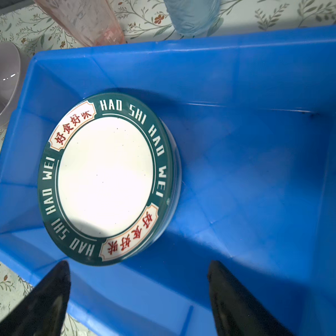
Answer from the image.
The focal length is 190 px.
The lateral correction needed for the plate at <108, 174> is to the left.
Along the gripper's pointing direction, the plate at <108, 174> lies ahead of the fingertips by 15.8cm.
